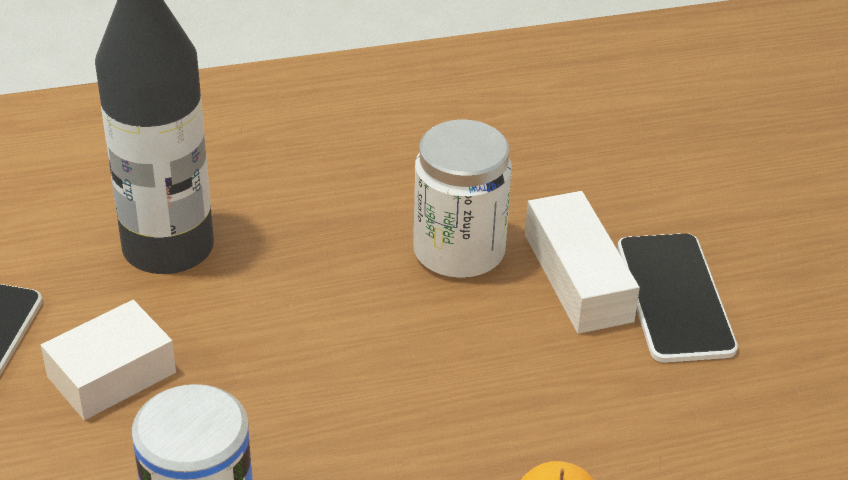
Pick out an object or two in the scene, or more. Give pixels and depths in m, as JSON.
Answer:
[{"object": "block", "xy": [108, 359], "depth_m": 1.130}]

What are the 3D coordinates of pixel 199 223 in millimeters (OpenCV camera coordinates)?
(-180, -13, 1237)

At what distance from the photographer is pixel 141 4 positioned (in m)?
1.11

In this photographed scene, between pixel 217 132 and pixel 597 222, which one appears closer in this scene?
pixel 597 222

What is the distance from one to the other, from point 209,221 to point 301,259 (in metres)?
0.08

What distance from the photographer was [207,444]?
973 mm

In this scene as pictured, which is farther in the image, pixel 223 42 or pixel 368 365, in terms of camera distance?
pixel 223 42

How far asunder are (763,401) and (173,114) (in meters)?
0.49

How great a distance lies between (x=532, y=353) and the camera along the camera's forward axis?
119.3 cm

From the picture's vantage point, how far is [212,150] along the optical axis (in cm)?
137.3

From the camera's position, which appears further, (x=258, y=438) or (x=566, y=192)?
(x=566, y=192)

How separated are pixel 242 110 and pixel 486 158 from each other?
316mm

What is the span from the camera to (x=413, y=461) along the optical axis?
1.11 meters

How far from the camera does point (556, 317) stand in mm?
1224

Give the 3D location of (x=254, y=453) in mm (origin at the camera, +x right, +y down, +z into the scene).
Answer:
(-122, 154, 1111)

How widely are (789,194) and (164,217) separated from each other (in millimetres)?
541

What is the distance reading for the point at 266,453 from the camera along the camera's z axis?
1112 millimetres

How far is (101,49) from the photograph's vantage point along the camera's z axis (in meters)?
1.14
